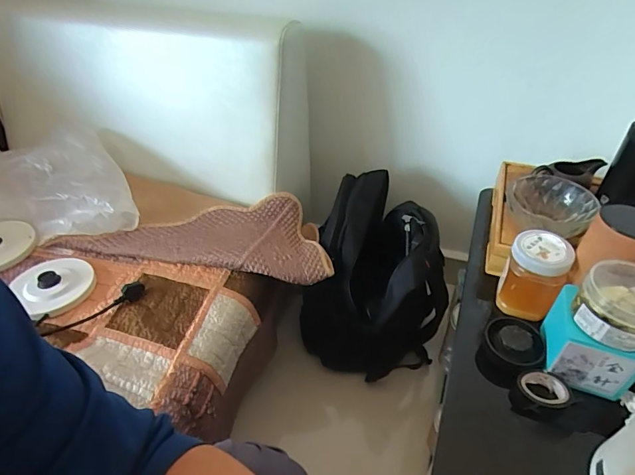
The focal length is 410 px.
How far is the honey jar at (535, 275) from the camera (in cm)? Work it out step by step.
Endpoints: (551, 232), (517, 317)
True span ~ 12.4 cm
Apparent span = sqrt((551 - 517)**2 + (317 - 232)**2) = 92 px
Depth = focal length * true span / apparent span = 410 * 12.4 / 92 = 55.3 cm
